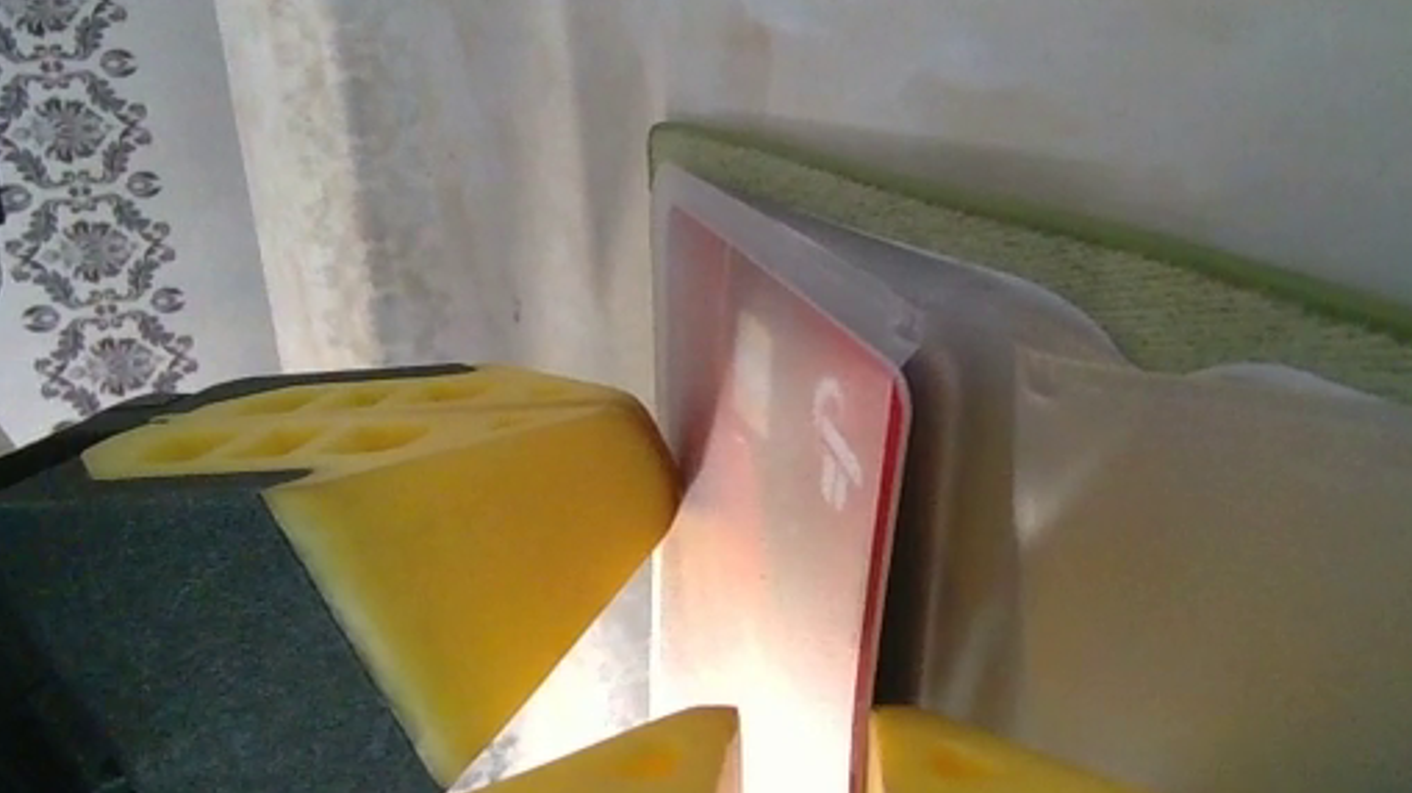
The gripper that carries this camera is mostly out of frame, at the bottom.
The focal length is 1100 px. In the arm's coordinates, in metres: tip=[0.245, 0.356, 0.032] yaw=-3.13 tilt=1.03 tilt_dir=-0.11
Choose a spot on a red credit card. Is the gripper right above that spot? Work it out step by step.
Red credit card: at (778, 478)
Going straight down, the gripper lands at: (981, 685)
Error right in the image ~ -0.031 m
Error up in the image ~ 0.009 m
Image right, in the arm's axes = (cos(yaw), sin(yaw)) = (cos(-3.13), sin(-3.13)) = (-1.000, -0.012)
Image up, in the arm's axes = (-sin(yaw), cos(yaw)) = (0.012, -1.000)
Move = error right * image right + error up * image up = -0.031 * (-1.000, -0.012) + 0.009 * (0.012, -1.000) = (0.031, -0.009) m
Goal = tip + move = (0.245, 0.356) + (0.031, -0.009) = (0.276, 0.347) m
Length of the move = sqrt(0.031**2 + (-0.009)**2) = 0.032 m
Lined up (within 0.02 m)? 0.032 >= 0.02, so no
